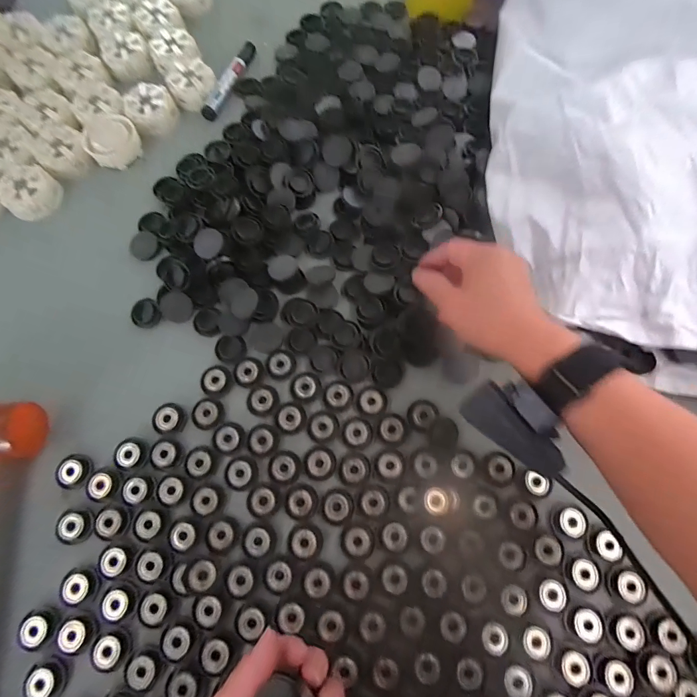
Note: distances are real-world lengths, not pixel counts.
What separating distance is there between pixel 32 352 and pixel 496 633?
0.793 meters

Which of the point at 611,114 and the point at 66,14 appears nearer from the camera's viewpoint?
the point at 611,114

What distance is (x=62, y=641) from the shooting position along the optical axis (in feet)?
1.055

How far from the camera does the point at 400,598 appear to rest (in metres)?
0.331

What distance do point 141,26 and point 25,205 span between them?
0.303m

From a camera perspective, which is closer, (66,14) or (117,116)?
(117,116)

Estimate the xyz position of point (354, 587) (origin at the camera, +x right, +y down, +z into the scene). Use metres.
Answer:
(0.006, 0.209, 0.331)

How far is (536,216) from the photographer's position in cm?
35.7

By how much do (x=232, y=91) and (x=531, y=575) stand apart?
2.122ft

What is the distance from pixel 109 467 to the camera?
0.371 m

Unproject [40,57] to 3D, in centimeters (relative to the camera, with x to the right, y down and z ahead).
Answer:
(-41.1, -38.8, 50.5)

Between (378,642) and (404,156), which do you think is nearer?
(378,642)

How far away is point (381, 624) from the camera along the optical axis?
12.72 inches

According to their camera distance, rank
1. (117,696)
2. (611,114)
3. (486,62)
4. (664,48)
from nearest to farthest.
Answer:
(117,696)
(611,114)
(664,48)
(486,62)

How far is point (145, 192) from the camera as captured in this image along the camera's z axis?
50.6 centimetres

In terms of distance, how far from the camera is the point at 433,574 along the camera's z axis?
33.3cm

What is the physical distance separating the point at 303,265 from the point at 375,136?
0.189m

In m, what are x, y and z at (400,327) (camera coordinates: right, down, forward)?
(0.055, -0.022, 0.398)

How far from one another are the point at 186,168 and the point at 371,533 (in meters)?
0.455

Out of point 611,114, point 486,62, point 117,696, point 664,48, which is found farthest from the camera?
point 486,62

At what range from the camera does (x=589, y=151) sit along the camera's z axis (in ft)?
1.111

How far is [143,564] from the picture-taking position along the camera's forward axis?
1.114 feet

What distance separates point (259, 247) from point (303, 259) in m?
0.051
